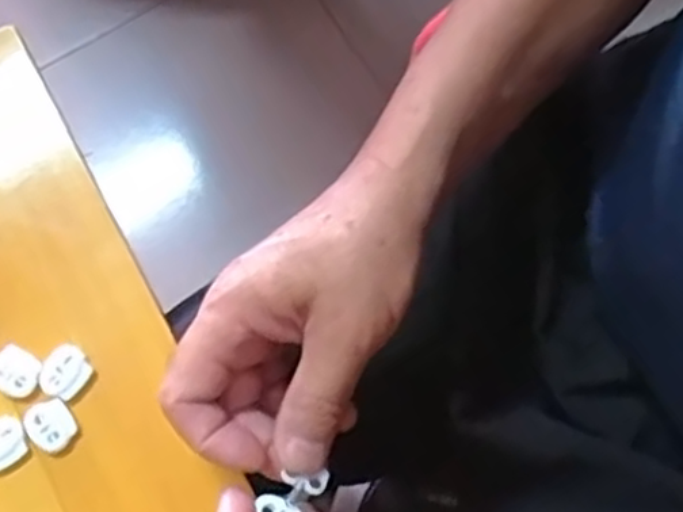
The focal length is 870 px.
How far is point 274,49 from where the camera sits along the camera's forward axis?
103.4 centimetres

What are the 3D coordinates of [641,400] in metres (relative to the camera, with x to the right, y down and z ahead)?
(0.154, 0.074, 0.450)

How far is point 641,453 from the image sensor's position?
1.454 feet

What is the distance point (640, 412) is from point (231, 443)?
22.5 centimetres

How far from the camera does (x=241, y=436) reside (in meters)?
0.338

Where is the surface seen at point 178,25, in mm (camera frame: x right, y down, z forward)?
(-186, -263, 987)

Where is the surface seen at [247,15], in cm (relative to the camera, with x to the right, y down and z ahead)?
(-10.9, -27.9, 100.9)

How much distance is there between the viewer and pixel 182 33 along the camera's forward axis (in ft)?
3.252

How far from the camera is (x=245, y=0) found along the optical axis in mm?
1008

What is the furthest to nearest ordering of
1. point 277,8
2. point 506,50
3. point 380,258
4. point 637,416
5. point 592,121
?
point 277,8 > point 592,121 > point 637,416 > point 506,50 > point 380,258

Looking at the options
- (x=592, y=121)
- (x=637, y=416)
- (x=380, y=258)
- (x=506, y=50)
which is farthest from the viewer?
(x=592, y=121)

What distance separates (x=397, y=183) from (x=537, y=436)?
187 mm

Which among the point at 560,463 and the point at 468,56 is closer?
the point at 468,56

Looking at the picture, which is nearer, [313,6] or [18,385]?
[18,385]

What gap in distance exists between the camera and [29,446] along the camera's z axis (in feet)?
1.231

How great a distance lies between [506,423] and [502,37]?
20.6 centimetres

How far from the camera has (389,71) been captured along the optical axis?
107.1cm

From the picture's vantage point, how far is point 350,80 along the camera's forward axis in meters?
1.066

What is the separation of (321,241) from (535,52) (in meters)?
0.131

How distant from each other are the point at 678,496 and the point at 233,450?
228 millimetres

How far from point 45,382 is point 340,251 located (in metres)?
0.151

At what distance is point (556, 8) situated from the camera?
1.234ft
